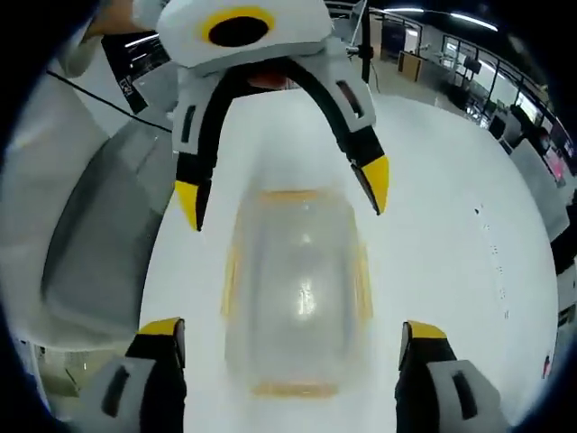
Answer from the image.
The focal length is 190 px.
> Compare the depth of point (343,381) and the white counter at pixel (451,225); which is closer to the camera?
Point (343,381) is the nearer one.
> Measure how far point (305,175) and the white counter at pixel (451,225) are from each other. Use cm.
Just about 26.3 centimetres.
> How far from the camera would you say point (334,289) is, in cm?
20.9 centimetres or so.
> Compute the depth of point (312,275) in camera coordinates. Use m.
It's 0.219 metres away.
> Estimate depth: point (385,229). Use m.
Point (385,229) sits about 0.239 metres away.
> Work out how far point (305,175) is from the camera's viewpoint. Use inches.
Point (305,175) sits about 11.7 inches away.
